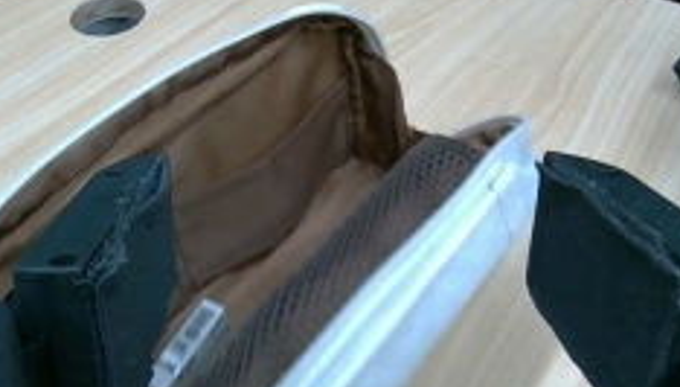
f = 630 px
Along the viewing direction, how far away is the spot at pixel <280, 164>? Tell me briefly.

About 10.2 inches.

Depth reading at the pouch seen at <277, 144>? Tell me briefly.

I'd estimate 10.2 inches.

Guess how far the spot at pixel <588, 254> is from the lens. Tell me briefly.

3.6 inches from the camera.

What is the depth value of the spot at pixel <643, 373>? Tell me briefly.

Depth: 3.2 inches.

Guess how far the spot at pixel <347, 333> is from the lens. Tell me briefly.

Its depth is about 6.8 inches.

